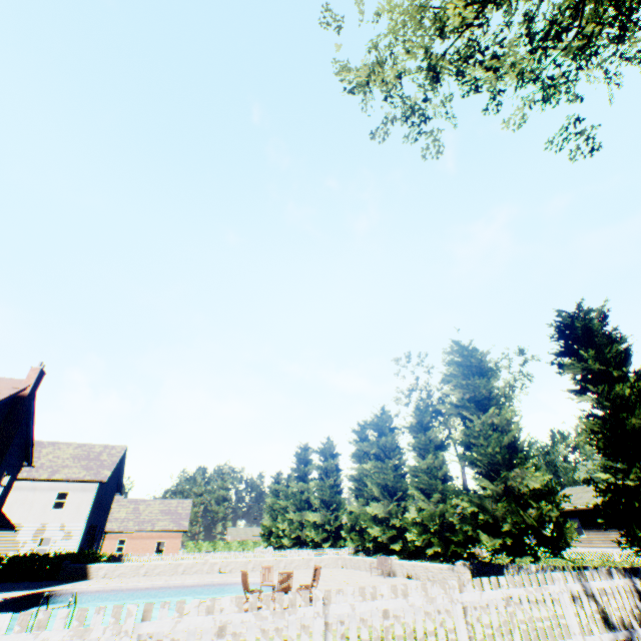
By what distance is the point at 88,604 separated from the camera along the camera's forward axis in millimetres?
17453

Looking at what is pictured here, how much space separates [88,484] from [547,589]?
3738 centimetres

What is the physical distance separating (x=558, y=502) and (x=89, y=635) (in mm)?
20637

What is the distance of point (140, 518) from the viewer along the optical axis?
1860 inches

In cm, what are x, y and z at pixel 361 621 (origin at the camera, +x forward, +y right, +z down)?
(518, 66, 487)

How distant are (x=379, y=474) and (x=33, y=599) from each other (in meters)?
22.1

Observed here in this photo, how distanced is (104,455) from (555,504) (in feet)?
132

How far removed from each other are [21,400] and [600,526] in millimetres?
49081

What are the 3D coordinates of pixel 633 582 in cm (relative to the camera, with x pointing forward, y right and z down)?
(727, 710, 594)

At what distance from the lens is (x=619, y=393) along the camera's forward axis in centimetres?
1334

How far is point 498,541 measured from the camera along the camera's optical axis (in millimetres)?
15859

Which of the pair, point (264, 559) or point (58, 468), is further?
point (58, 468)

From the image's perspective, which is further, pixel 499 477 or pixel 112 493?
pixel 112 493

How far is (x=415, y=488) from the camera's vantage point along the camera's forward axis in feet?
76.1

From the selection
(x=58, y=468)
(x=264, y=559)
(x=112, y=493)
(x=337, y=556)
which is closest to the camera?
(x=264, y=559)

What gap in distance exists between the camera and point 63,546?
91.2ft

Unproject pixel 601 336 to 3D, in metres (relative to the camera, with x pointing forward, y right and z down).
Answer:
(15.42, 13.52, 0.75)

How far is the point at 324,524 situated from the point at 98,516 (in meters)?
23.1

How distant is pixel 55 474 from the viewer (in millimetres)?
30375

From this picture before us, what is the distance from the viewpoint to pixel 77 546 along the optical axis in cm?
2803

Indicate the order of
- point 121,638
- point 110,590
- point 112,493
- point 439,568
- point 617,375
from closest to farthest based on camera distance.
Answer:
point 121,638 → point 617,375 → point 439,568 → point 110,590 → point 112,493

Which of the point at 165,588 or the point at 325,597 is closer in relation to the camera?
the point at 325,597

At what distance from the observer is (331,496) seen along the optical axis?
3412 centimetres
